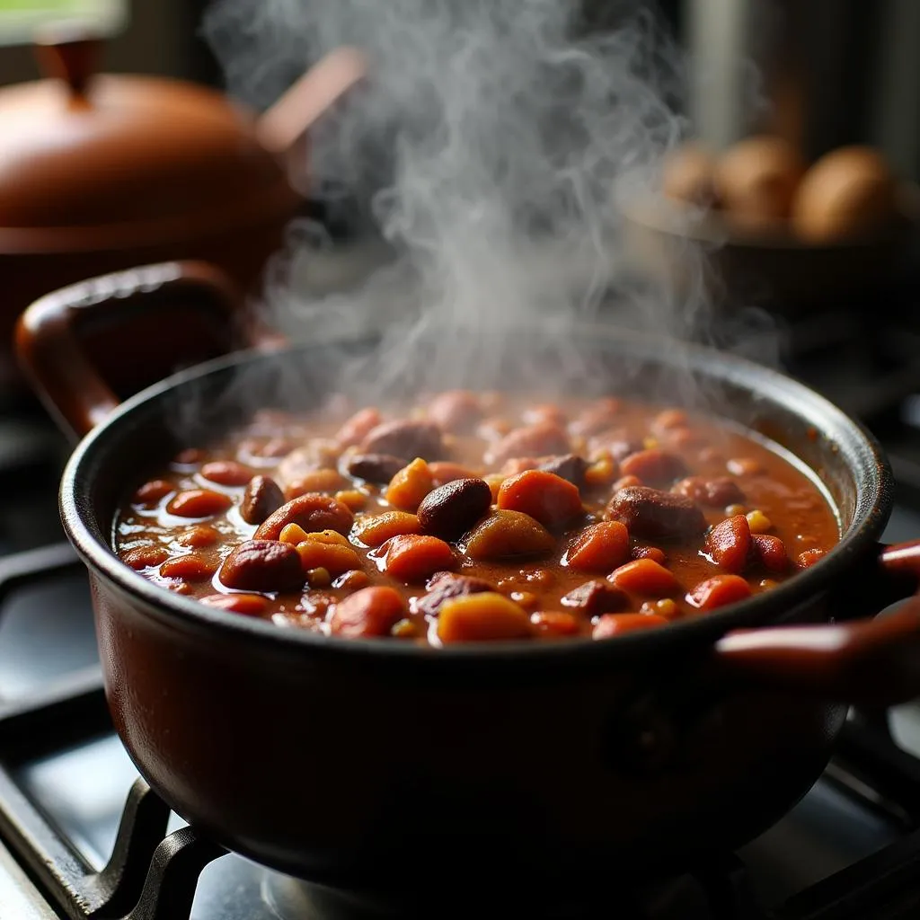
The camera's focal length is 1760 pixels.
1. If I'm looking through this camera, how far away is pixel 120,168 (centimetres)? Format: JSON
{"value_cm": 67.0}
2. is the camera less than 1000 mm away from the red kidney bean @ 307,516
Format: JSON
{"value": true}
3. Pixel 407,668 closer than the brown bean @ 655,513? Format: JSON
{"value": true}
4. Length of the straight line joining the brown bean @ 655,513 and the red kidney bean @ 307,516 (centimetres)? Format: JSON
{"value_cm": 10.0}
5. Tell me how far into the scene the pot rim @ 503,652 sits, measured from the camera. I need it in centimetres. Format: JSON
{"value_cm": 38.9}
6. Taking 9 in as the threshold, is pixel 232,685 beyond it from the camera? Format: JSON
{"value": true}
